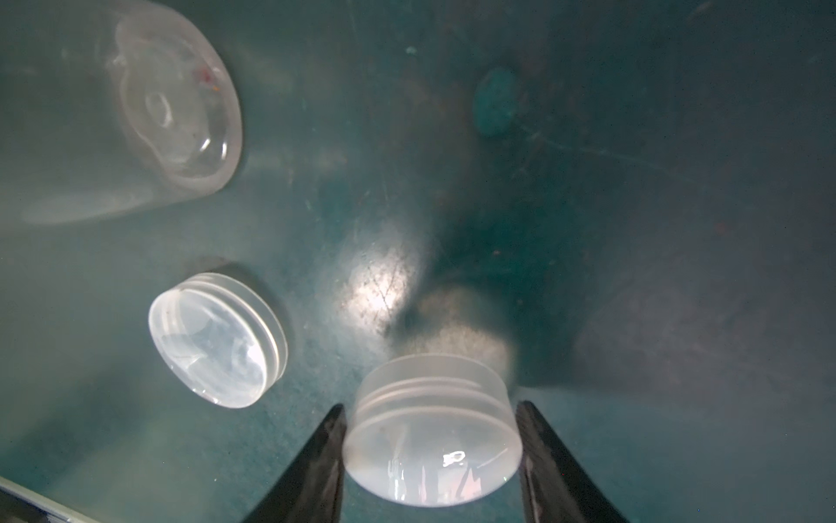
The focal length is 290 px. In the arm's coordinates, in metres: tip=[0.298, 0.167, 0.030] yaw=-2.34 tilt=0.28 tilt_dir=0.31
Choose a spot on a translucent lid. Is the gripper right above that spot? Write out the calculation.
Translucent lid: pixel (433, 435)
Spot straight below the gripper: (430, 421)
Gap right in the image: about 0.004 m
Gap up in the image: about 0.013 m (measured in the arm's xy plane; from this camera angle, the point appears below the landing spot)
Image right, in the arm's axes = (cos(yaw), sin(yaw)) = (cos(-2.34), sin(-2.34)) = (-0.696, -0.718)
Image up, in the arm's axes = (-sin(yaw), cos(yaw)) = (0.718, -0.696)
Move = gap right * image right + gap up * image up = 0.004 * (-0.696, -0.718) + 0.013 * (0.718, -0.696) = (0.007, -0.012) m
New position = tip + move = (0.298, 0.167) + (0.007, -0.012) = (0.305, 0.155) m
Distance to move = sqrt(0.007^2 + (-0.012)^2) = 0.014 m
Lined up (within 0.02 m)? 0.014 < 0.02, so yes
